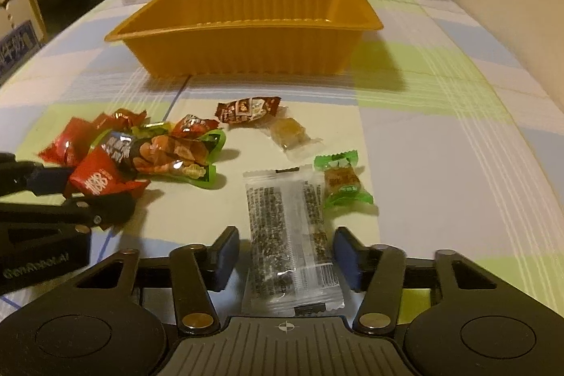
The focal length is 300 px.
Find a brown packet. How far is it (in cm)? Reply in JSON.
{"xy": [246, 110], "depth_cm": 23.3}
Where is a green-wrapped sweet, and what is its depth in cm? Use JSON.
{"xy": [343, 181], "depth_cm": 18.2}
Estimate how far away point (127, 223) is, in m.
0.177
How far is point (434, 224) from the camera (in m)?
0.173
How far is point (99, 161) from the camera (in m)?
0.183
